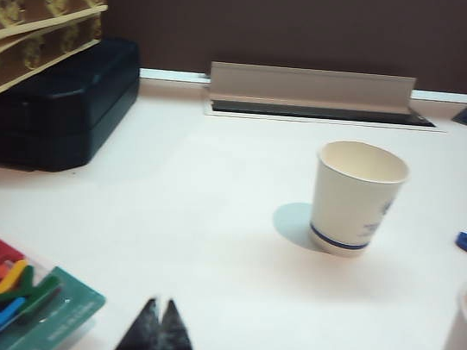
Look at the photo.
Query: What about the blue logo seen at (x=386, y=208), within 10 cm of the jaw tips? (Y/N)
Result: N
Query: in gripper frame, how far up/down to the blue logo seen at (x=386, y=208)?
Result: down by 11.1 cm
